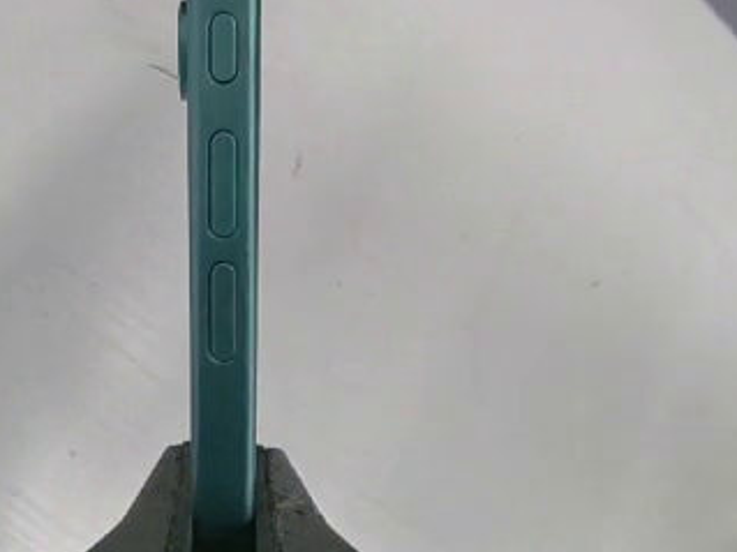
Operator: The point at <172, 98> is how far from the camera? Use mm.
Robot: Approx. 372 mm.
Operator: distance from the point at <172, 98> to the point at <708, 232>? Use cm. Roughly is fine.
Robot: Approx. 32 cm.
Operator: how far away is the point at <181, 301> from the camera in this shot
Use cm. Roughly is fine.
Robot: Approx. 35 cm.
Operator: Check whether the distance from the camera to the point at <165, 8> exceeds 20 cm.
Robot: Yes.
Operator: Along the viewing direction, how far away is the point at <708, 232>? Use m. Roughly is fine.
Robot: Approx. 0.54 m.
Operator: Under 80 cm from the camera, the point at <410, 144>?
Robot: Yes.
